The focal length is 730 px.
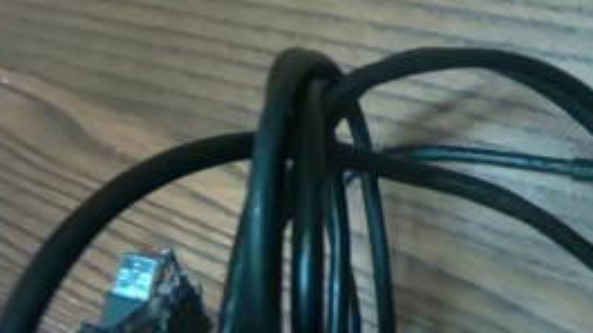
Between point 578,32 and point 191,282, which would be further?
point 191,282

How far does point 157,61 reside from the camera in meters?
0.261

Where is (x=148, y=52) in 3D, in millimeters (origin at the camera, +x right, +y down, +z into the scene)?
(-50, -40, 263)

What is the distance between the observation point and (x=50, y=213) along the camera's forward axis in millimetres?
267

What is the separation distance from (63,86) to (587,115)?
18.0 centimetres

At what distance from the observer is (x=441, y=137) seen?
0.223 m

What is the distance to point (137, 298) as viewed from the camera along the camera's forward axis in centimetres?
24.8

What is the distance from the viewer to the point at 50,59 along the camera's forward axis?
276mm

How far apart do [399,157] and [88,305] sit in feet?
0.370

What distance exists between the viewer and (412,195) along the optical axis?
22.4cm

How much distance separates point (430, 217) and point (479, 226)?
0.015 meters

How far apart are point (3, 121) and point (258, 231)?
200 millimetres

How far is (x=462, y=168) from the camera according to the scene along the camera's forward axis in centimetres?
22.0

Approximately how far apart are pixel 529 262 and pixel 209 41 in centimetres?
12.9

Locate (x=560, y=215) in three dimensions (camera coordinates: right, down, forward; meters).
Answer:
(0.077, 0.015, 0.207)

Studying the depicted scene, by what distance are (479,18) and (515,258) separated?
0.075m

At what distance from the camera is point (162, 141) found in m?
0.256

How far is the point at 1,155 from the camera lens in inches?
10.91

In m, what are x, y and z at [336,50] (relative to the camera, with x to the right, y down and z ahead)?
(0.014, -0.038, 0.239)
